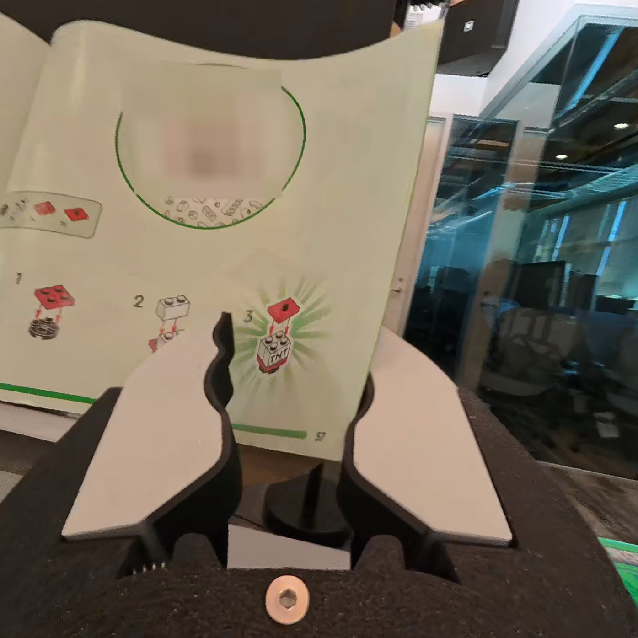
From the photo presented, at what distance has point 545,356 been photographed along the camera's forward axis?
2.855 metres

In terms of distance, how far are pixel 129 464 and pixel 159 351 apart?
0.039 m

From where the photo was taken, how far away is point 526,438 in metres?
2.613

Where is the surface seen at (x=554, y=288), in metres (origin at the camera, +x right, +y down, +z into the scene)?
(2.141, -0.248, 3.618)

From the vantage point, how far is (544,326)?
326.1cm

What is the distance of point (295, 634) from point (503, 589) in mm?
32

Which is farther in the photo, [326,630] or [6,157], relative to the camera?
[6,157]

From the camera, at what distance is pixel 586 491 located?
2.133 meters

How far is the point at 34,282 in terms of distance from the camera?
0.151 metres

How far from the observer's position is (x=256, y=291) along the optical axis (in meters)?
0.146

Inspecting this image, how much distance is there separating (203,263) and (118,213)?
0.153ft

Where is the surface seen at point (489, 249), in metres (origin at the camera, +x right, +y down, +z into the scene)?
(1.486, -0.589, 3.466)

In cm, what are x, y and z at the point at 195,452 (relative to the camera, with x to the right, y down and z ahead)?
(-2.5, 2.7, 7.1)

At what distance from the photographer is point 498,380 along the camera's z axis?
2.583m

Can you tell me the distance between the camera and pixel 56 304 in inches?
5.85

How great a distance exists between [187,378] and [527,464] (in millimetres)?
78

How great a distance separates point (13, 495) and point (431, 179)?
3.739 m

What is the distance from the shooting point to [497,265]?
3.522m

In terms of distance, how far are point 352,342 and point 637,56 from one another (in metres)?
4.206
